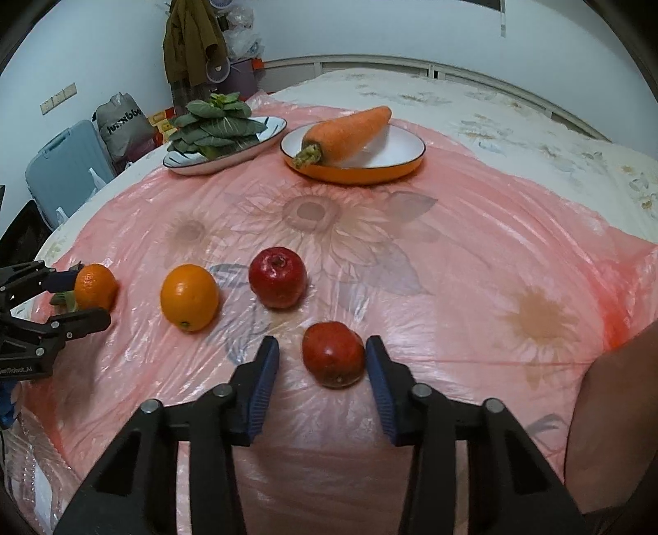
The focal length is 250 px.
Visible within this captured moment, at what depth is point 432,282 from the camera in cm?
14.9

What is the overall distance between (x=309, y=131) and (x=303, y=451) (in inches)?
10.19

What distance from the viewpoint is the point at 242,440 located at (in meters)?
0.062

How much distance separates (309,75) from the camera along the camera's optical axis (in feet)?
4.721

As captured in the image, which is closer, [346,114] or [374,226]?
[374,226]

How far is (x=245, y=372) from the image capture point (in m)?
0.090

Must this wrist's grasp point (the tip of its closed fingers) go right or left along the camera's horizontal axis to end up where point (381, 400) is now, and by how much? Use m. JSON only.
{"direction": "right", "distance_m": 0.021}

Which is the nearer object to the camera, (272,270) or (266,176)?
(272,270)

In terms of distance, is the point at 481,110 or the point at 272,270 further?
the point at 481,110

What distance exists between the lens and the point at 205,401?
0.069 metres

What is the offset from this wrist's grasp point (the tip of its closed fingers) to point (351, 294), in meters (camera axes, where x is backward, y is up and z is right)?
(-0.020, 0.026, 0.016)

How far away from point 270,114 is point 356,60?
4.919ft

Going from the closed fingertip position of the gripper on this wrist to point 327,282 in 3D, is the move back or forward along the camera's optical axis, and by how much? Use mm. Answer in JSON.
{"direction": "forward", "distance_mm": 27}

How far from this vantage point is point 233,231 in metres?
0.192

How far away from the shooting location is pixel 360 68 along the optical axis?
855mm

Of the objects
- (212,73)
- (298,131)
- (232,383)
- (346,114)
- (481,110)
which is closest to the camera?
(232,383)

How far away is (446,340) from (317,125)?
22.9cm

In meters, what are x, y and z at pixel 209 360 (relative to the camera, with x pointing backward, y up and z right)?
(-0.131, -0.049, -0.066)

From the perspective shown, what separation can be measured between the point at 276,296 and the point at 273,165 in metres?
0.186

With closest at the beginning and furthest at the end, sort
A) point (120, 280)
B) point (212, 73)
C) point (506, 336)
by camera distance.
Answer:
point (506, 336) → point (120, 280) → point (212, 73)

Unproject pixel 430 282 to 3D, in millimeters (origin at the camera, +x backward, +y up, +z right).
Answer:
(-150, -4, 68)

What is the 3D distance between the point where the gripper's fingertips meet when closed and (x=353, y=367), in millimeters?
24

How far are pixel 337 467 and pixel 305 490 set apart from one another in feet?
0.061

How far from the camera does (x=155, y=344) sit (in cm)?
13.6

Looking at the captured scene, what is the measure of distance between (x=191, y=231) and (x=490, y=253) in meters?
0.243

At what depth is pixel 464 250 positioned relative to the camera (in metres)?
0.165

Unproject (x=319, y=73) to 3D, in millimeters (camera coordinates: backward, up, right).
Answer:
(-1400, 1472, -18)
